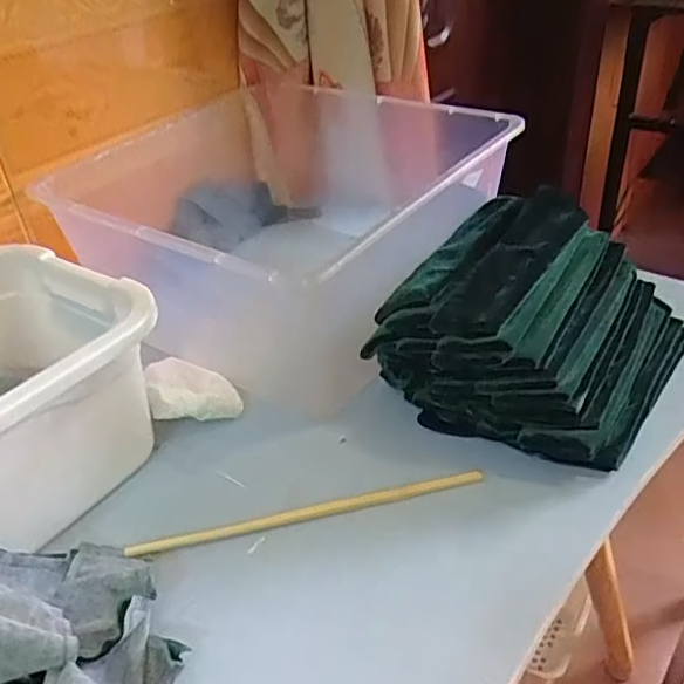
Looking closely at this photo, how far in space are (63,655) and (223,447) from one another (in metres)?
0.18

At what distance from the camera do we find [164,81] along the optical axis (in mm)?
622

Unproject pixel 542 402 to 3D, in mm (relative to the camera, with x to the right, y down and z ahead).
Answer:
(126, 38, 422)

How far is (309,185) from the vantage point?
0.76 metres

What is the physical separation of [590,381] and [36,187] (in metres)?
0.43

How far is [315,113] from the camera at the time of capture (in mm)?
698

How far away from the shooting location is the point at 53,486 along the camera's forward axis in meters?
0.41

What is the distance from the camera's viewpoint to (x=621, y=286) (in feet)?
1.61

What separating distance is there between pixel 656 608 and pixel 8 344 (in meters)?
1.04

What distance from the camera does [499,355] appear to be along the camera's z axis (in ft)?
1.37

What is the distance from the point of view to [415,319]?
452 millimetres

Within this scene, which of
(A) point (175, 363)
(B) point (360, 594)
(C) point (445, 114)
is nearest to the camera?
(B) point (360, 594)

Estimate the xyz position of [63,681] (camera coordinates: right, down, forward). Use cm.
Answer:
(-13.1, 16.0, 31.8)

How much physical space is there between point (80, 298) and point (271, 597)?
9.53 inches

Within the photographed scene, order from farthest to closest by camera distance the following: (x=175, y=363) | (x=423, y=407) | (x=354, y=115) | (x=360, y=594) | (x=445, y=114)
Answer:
(x=354, y=115) > (x=445, y=114) > (x=175, y=363) > (x=423, y=407) > (x=360, y=594)

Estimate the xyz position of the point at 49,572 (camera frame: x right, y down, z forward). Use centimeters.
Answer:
(-16.4, 12.9, 37.9)

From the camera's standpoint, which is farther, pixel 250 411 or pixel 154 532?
pixel 250 411

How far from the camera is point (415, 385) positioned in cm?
49.3

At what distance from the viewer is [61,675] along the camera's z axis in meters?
0.32

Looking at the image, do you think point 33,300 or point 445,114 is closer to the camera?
point 33,300

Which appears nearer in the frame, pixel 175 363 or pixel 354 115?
pixel 175 363

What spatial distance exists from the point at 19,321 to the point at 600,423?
0.42m

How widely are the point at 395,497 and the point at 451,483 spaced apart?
0.124 ft
